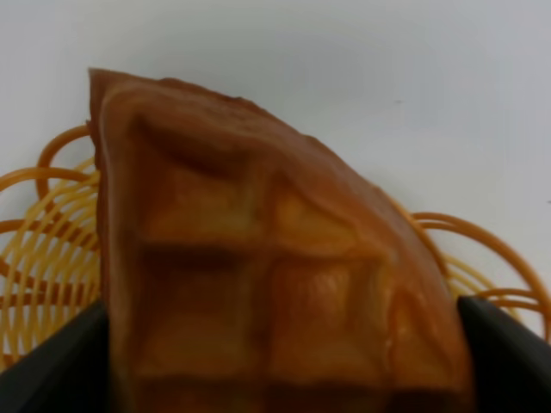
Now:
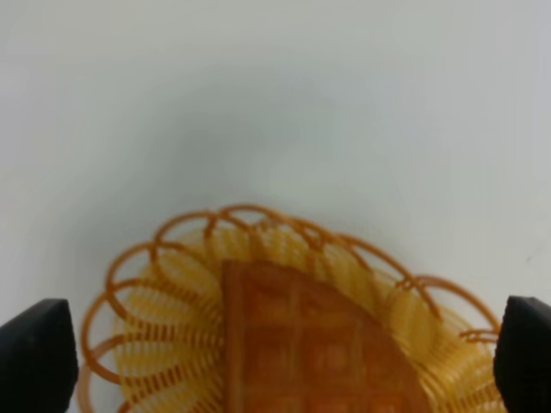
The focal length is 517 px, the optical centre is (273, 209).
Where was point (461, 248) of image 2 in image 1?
[468, 182]
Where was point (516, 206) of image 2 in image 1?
[541, 125]
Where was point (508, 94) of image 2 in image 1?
out of view
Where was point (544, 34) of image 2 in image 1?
out of view
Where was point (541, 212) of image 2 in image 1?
out of view
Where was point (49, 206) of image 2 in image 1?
out of view
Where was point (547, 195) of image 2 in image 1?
out of view
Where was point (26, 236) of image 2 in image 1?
out of view
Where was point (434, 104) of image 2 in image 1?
out of view
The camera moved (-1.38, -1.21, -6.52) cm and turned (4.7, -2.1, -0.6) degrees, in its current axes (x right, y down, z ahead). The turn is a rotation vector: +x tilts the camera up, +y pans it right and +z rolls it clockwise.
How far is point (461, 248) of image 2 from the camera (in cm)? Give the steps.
Match in image 1: (468, 182)
Lens distortion: small
Without the rotation = (468, 182) rotated by (-4.7, 2.1, 0.6) degrees = (490, 227)
Parallax in x = 490 - 461 = 29 px
Pixels from centre = 490 - 273 = 217 px
Depth = (focal length × move right - pixels from centre × move ahead) / parallax = (517 × (-1.38) - 217 × (-6.52)) / 29 = (-713.46 - (-1414.84)) / 29 = 701.38 / 29 = 24.2 cm
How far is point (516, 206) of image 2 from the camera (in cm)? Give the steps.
Match in image 1: (541, 125)
Lens distortion: small
Without the rotation = (541, 125) rotated by (-4.7, 2.1, 0.6) degrees = (563, 170)
Parallax in x = 563 - 516 = 47 px
Pixels from centre = 563 - 273 = 290 px
Depth = (focal length × move right - pixels from centre × move ahead) / parallax = (517 × (-1.38) - 290 × (-6.52)) / 47 = (-713.46 - (-1890.8)) / 47 = 1177.34 / 47 = 25.0 cm
